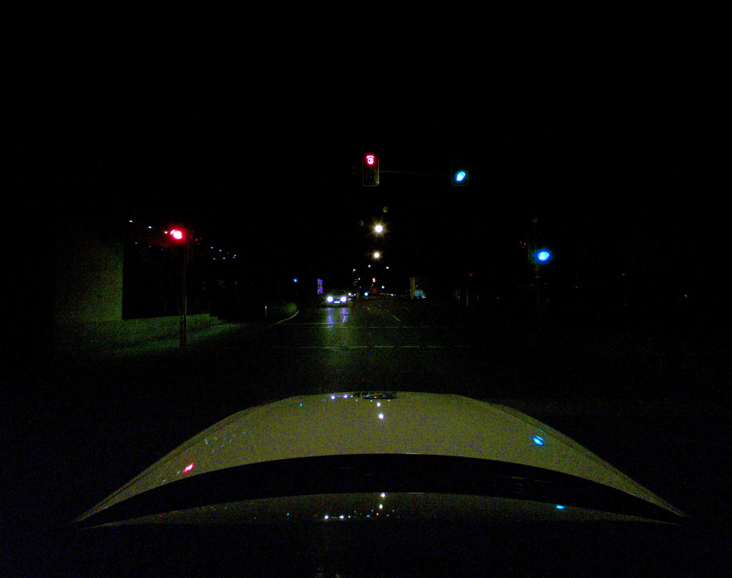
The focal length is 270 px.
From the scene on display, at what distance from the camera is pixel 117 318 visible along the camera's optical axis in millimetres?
7188

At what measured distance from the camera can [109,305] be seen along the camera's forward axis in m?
7.00

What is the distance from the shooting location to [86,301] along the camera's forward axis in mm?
6444

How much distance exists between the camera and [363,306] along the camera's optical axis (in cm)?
2487

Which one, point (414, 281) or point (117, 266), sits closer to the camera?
point (117, 266)

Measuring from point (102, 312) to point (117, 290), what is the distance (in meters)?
0.67

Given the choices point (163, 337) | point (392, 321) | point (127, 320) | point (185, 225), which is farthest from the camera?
point (392, 321)

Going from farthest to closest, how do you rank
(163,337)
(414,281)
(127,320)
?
(414,281) → (163,337) → (127,320)

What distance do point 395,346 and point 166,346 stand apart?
6201 millimetres

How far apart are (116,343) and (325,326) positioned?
21.8ft

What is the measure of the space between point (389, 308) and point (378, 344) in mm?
14832

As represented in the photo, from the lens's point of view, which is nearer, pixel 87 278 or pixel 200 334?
pixel 87 278

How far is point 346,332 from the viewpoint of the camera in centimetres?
1002

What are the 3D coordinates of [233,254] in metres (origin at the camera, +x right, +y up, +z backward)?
(-5.60, 1.34, -11.18)

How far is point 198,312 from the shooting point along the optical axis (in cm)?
1050

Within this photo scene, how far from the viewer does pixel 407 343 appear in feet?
25.7

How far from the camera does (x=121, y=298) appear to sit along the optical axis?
7.29 metres

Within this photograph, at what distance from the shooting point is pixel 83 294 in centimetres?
636

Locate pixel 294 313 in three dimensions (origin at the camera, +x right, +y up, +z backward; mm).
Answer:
(-4697, -1568, -16677)

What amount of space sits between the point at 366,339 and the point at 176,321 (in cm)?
654

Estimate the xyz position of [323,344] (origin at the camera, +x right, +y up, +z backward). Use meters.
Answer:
(-1.34, -1.59, -7.68)

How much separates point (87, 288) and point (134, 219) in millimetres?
1908
